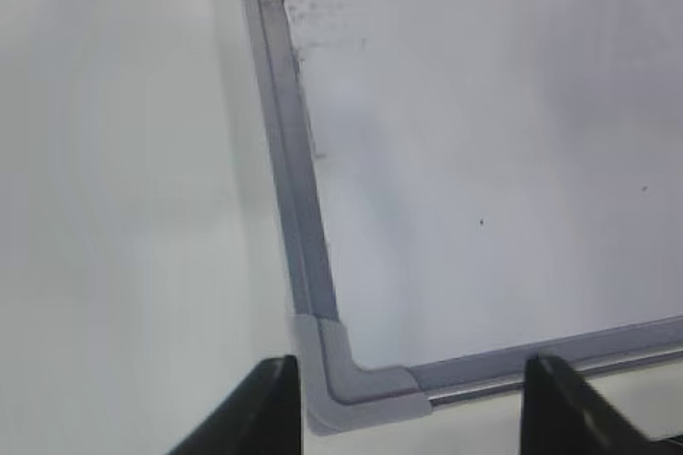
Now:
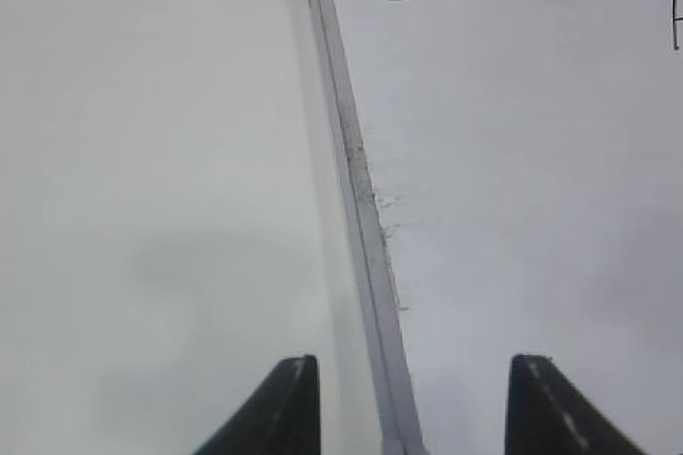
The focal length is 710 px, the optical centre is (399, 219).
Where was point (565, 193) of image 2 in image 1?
[515, 14]
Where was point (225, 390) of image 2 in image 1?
[107, 246]
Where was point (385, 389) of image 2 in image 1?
[297, 253]
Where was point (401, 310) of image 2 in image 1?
[317, 159]
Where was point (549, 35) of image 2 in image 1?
out of view
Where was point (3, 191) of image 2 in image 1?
out of view
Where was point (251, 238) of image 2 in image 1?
[126, 47]
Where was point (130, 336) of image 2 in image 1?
out of view
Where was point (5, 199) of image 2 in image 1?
out of view
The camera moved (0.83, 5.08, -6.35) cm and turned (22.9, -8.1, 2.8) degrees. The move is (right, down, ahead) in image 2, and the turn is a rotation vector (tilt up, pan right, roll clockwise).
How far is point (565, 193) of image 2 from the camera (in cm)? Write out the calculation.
In image 1: (515, 14)
Lens distortion: small
Without the rotation = (515, 14) rotated by (-22.9, 8.1, -2.8) degrees = (613, 294)
Parallax in y = 294 - 193 = 101 px
Pixels from centre = 294 - 219 = 75 px
Depth = (focal length * move down - pixels from centre * move ahead) / parallax = (710 * 5.08 - 75 * (-6.35)) / 101 = (3606.8 - (-476.25)) / 101 = 4083.05 / 101 = 40.4 cm
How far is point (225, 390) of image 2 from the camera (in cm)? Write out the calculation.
In image 1: (107, 246)
Lens distortion: small
Without the rotation = (107, 246) rotated by (-22.9, 8.1, -2.8) degrees = (205, 556)
Parallax in y = 556 - 390 = 166 px
Pixels from centre = 556 - 219 = 337 px
Depth = (focal length * move down - pixels from centre * move ahead) / parallax = (710 * 5.08 - 337 * (-6.35)) / 166 = (3606.8 - (-2139.95)) / 166 = 5746.75 / 166 = 34.6 cm
